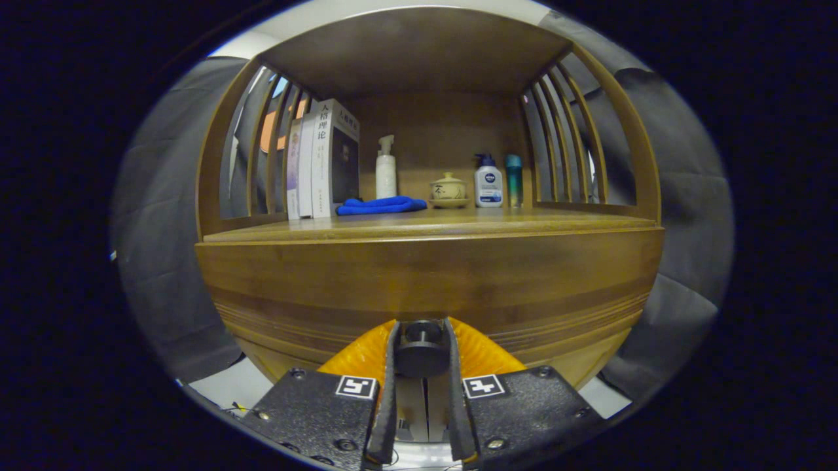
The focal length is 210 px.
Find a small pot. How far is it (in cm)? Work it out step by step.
Position in the image: (449, 187)
Edges: (430, 185), (465, 185)
Span in pixels = 465 - 430 = 35 px
True span: about 6.8 cm
Depth = focal length * true span / span in pixels = 210 * 6.8 / 35 = 40.8 cm
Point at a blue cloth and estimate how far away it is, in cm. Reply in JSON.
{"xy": [400, 203], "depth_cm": 34.7}
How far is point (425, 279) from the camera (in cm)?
13.6
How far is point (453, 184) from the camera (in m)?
0.393
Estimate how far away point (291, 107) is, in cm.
27.9
